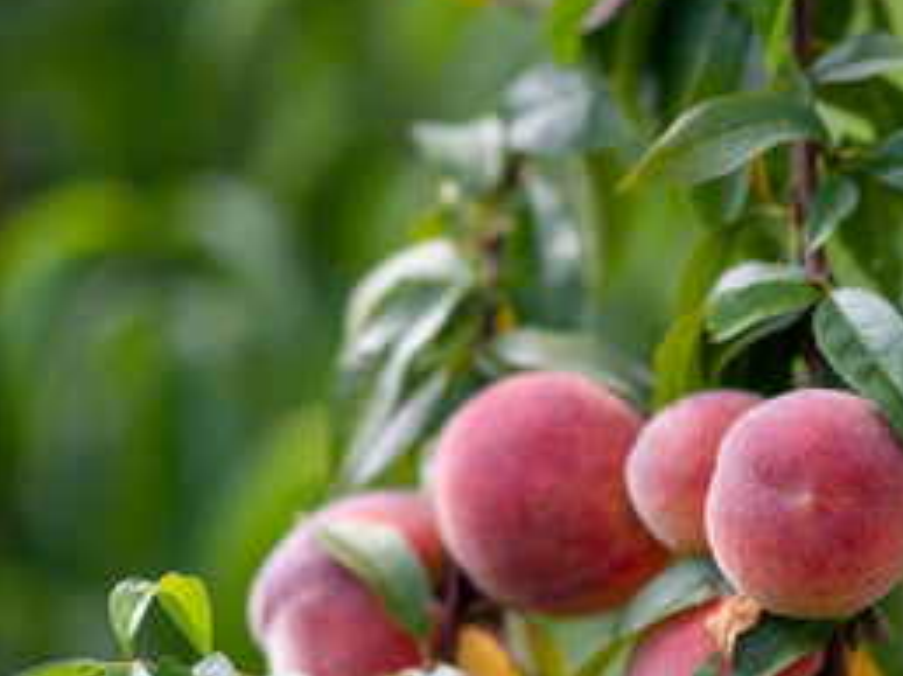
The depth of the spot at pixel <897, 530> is 73.7 cm.
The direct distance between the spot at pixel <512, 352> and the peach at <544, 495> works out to 6.8 cm.
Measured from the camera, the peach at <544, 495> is 81.5 cm away.
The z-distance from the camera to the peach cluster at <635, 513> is 83.6 cm.
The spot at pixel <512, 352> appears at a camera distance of 86.4 cm.
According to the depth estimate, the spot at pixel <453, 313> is 89.7 cm from the camera.
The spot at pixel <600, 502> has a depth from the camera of 82.6 cm.
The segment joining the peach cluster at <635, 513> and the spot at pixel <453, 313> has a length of 10.8 cm.
